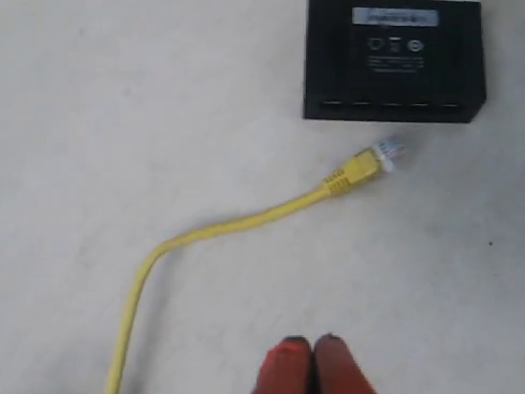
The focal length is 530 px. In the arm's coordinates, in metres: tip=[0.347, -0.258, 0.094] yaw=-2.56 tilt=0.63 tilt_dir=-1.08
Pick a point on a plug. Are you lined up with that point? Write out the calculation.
Plug: at (391, 149)
Spot straight below the gripper: (294, 377)
Gap right in the image: about 0.041 m
Gap up in the image: about 0.097 m
Image right, in the arm's axes = (cos(yaw), sin(yaw)) = (cos(-2.56), sin(-2.56)) = (-0.836, -0.549)
Image up, in the arm's axes = (-sin(yaw), cos(yaw)) = (0.549, -0.836)
Move = gap right * image right + gap up * image up = 0.041 * (-0.836, -0.549) + 0.097 * (0.549, -0.836) = (0.019, -0.104) m
Goal = tip + move = (0.347, -0.258) + (0.019, -0.104) = (0.366, -0.362) m
Distance to move = sqrt(0.019^2 + (-0.104)^2) = 0.106 m
Lined up (within 0.02 m)? 0.106 >= 0.02, so no
